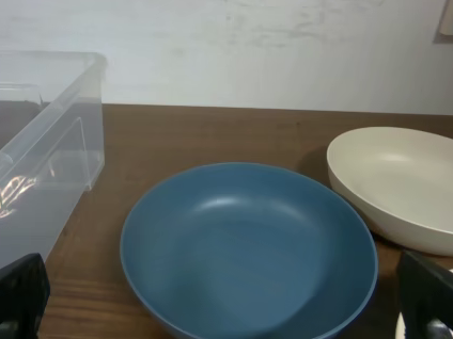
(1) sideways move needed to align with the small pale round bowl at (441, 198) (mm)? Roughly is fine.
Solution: right: 264 mm
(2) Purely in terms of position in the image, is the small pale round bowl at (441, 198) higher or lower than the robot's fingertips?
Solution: higher
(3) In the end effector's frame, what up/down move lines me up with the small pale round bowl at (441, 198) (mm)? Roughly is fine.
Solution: down: 152 mm
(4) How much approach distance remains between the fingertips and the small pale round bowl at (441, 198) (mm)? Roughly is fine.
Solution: 270 mm
